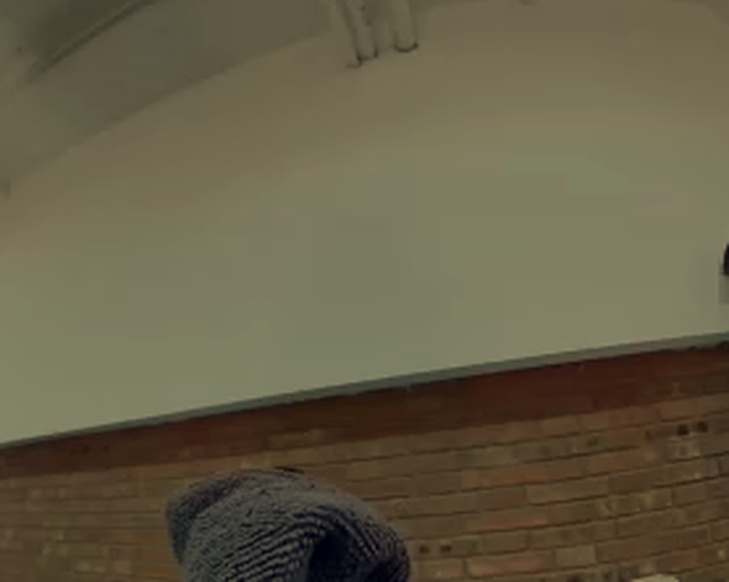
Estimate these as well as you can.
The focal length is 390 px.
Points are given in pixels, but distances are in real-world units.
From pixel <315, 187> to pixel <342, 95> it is 45 centimeters.
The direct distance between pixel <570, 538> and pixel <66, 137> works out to 281 centimeters.
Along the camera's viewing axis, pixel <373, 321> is 107 centimeters out.
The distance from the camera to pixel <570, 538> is 86 centimeters.
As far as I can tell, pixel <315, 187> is 132 centimeters from the camera.
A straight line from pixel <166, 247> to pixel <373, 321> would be 81 centimeters long.
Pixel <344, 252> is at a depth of 118 centimeters.
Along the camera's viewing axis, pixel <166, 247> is 134 centimeters out.
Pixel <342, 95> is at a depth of 152 centimeters.
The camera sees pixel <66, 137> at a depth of 186 centimeters.
